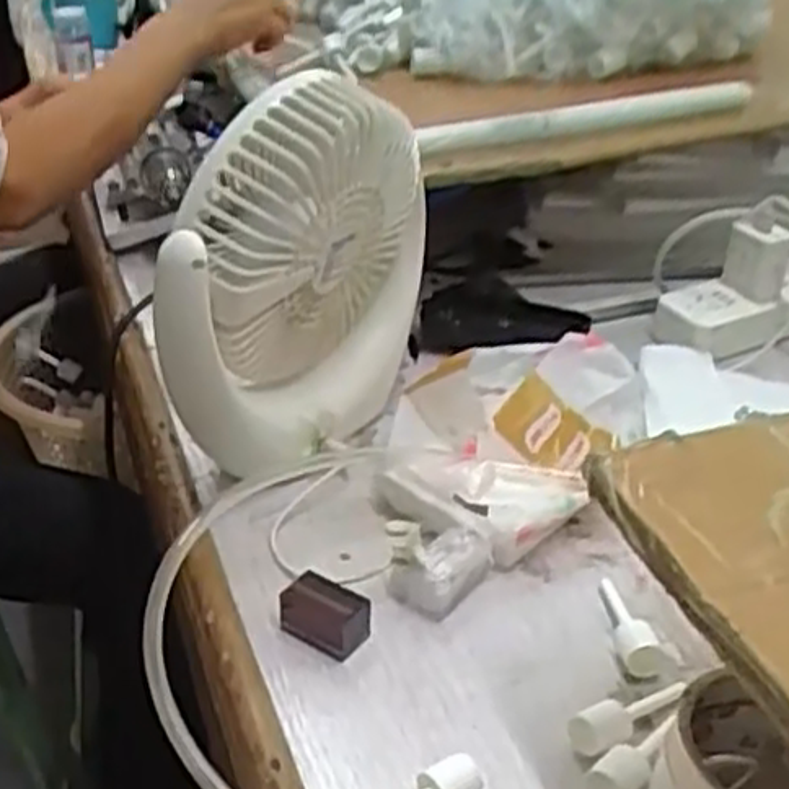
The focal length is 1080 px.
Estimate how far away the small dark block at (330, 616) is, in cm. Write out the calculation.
Endpoints: (280, 592), (368, 637)
Physical span: about 4.7 cm
Apparent span = sqrt((368 - 280)^2 + (637 - 592)^2) = 99 px
Distance = focal length * physical span / apparent span = 1080 * 4.7 / 99 = 51.3 cm
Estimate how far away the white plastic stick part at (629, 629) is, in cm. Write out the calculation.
Endpoints: (607, 577), (651, 680)
Physical span: about 5.2 cm
Apparent span = sqrt((651 - 607)^2 + (680 - 577)^2) = 112 px
Distance = focal length * physical span / apparent span = 1080 * 5.2 / 112 = 50.1 cm
